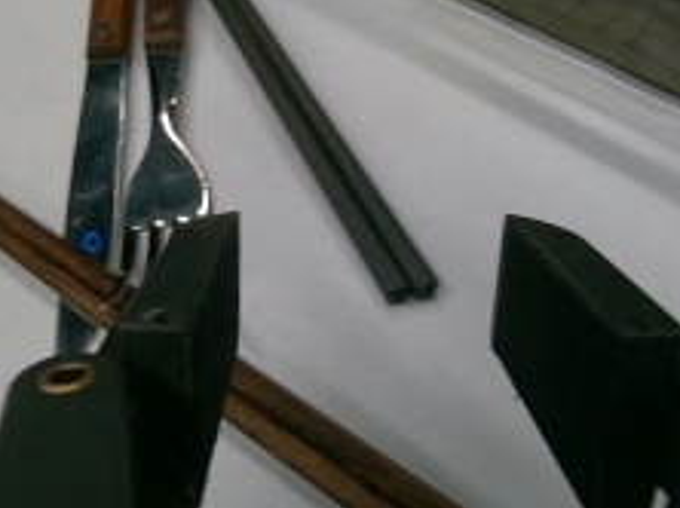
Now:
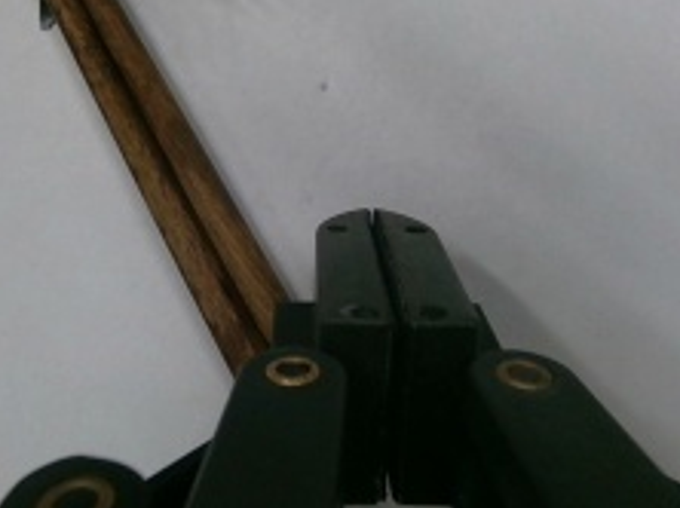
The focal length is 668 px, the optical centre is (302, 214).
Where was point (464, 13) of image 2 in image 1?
[412, 369]
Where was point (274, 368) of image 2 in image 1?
on the gripper
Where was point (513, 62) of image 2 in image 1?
[456, 416]
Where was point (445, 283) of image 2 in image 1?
on the gripper
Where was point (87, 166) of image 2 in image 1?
out of view
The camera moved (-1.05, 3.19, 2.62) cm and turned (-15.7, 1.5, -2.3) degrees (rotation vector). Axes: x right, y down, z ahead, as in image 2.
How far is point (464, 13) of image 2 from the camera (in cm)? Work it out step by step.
In image 1: (412, 369)
Lens distortion: small
Corrected for the turn = (412, 369) rotated by (15.7, -1.5, 2.3) degrees = (389, 187)
Parallax in y = 187 - 13 = 174 px
Pixels from centre = 187 - 214 = -27 px
Depth = (focal length * move down - pixels from centre * move ahead) / parallax = (668 * 3.19 - (-27) * 2.62) / 174 = (2130.92 - (-70.74)) / 174 = 2201.66 / 174 = 12.7 cm
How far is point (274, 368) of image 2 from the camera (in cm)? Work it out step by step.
In image 1: it moves with the camera, so can't triangulate
Depth: about 6.4 cm
